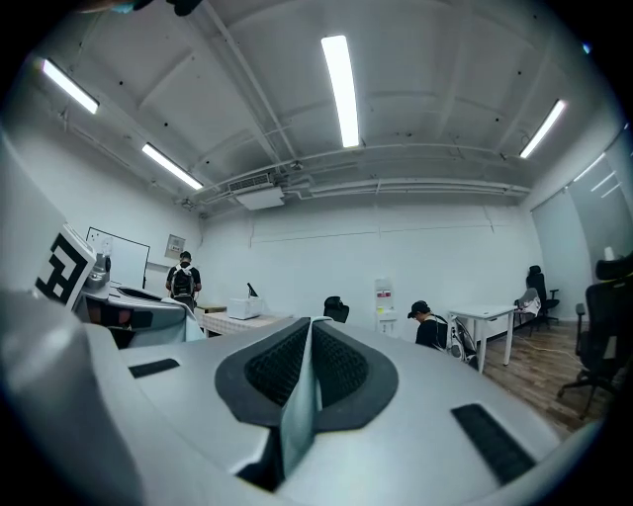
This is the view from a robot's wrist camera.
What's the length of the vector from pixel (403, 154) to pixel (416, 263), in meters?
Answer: 1.92
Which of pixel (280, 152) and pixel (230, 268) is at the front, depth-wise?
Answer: pixel (280, 152)
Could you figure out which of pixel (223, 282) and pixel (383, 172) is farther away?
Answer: pixel (223, 282)
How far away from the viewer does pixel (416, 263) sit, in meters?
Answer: 2.12
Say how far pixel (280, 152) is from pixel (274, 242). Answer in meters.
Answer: 1.68
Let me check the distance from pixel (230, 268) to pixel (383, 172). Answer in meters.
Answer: 3.60
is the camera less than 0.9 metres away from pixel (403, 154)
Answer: No
